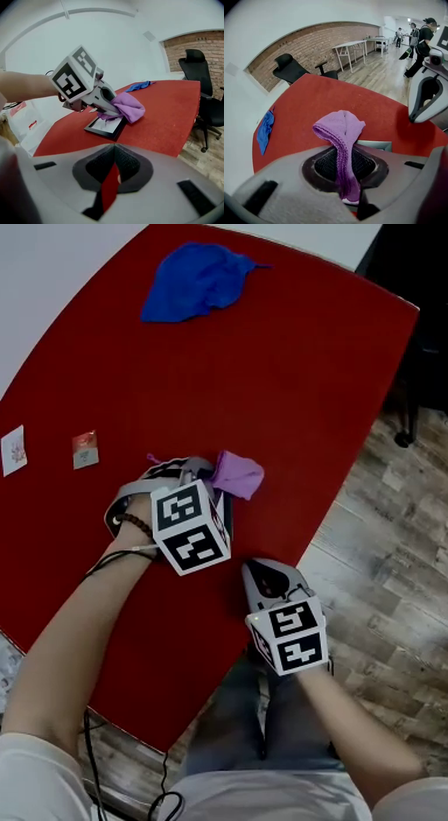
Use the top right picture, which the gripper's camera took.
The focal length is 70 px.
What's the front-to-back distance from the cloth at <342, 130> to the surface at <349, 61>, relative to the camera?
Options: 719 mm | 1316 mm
1316 mm
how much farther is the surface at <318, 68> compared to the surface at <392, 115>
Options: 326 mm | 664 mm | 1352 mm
1352 mm
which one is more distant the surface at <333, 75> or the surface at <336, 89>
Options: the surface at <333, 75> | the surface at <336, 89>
the surface at <333, 75>
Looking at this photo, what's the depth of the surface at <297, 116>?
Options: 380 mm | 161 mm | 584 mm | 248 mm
248 mm
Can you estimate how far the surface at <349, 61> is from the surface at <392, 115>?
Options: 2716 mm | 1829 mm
1829 mm
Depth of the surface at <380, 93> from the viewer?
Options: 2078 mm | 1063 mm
1063 mm
